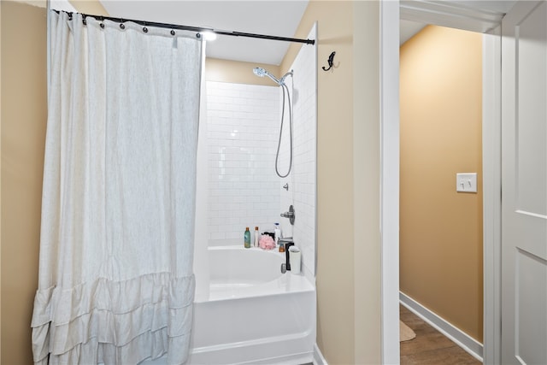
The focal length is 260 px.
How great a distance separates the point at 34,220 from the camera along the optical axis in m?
1.36

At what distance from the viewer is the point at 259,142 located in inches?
112

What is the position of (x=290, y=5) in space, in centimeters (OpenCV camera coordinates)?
(12, -130, 191)

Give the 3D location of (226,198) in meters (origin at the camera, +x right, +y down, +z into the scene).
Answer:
(-0.49, 0.17, 2.76)

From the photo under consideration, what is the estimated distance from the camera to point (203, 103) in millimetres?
1613

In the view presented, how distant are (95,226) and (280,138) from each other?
5.54 feet

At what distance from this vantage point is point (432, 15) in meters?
1.32

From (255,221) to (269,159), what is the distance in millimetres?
698

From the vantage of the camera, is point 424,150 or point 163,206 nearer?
point 163,206

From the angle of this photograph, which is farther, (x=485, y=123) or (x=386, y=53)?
(x=485, y=123)

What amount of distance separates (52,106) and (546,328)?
263 cm

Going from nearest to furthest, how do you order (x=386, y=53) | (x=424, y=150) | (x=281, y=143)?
(x=386, y=53), (x=424, y=150), (x=281, y=143)

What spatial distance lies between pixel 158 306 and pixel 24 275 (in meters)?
0.67

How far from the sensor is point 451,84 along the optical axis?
1.83 metres

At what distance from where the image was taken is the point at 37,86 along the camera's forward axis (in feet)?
4.44

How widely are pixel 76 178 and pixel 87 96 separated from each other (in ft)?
1.47

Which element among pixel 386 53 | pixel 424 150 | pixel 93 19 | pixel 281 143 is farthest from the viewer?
pixel 281 143

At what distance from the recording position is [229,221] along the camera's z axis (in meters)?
2.75

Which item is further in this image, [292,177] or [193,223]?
[292,177]

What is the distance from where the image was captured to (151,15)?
6.66 feet

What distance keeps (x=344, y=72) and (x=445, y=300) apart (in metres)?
1.79

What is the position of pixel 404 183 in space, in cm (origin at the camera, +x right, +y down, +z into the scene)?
(117, 1, 232)

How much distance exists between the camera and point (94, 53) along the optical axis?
1.42 m
